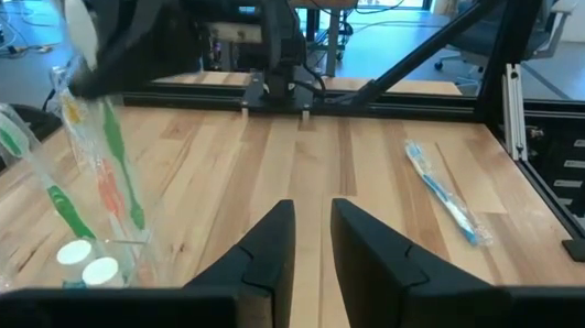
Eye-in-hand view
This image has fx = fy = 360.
Where does the toothbrush @ (x=414, y=152) sit laterally compared with the fingertips?
Right 7.0 inches.
If we only count the gripper's forward direction, how far is the toothbrush @ (x=414, y=152) from the fingertips?
Approximately 15.2 inches.
